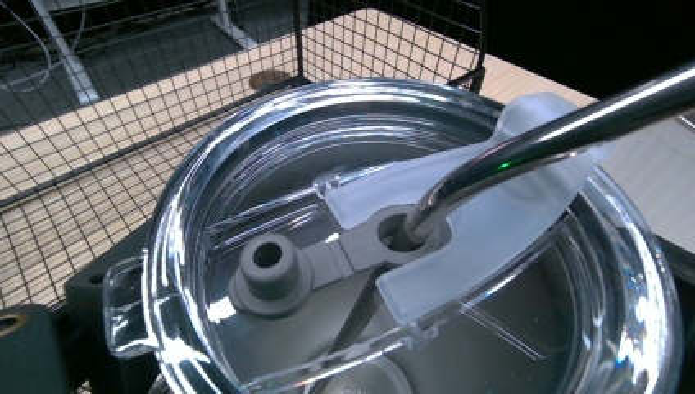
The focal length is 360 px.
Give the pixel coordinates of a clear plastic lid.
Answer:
(269,164)

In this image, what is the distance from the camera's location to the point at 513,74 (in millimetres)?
423

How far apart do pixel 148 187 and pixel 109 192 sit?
0.030 meters

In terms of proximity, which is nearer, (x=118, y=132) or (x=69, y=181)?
(x=69, y=181)

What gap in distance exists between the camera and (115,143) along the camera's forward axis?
324mm

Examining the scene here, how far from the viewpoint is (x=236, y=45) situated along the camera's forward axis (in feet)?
5.534

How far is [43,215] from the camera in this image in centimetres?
26.7

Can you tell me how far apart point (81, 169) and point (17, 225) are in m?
0.060

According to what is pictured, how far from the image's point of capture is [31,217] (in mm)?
265

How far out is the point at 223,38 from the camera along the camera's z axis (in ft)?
5.748

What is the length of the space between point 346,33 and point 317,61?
0.094 meters

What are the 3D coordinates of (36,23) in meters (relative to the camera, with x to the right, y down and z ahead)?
(-1.342, -0.749, 1.529)

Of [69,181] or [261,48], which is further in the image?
[261,48]

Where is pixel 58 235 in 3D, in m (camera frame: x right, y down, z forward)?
(-0.209, 0.028, 0.255)

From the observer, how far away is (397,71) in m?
0.421

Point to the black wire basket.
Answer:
[164,99]

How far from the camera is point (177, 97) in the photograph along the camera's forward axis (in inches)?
14.68

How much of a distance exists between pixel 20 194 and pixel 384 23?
470 millimetres

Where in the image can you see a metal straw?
(531, 135)

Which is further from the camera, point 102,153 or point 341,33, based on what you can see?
point 341,33
